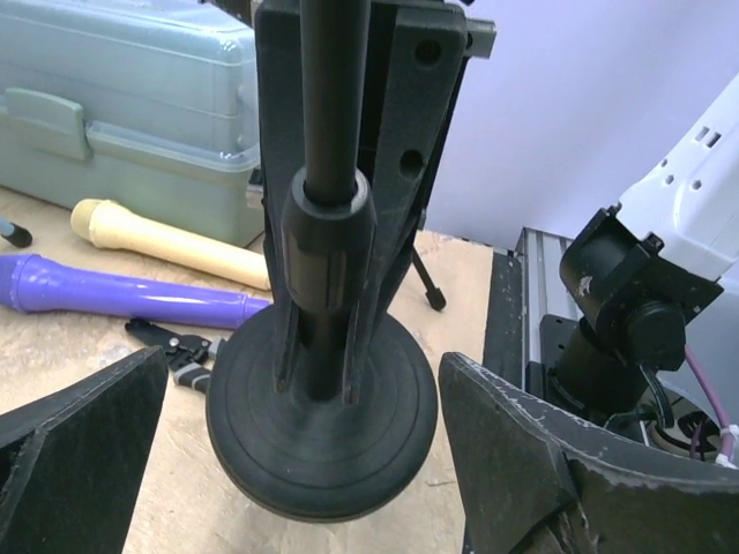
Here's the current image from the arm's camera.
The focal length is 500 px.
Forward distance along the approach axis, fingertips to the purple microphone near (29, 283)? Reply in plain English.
183 mm.
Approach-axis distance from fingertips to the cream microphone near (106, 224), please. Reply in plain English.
About 286 mm, forward only.
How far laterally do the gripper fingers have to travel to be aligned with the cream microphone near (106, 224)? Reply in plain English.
209 mm left.
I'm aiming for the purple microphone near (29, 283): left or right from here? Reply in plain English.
Left, that's it.
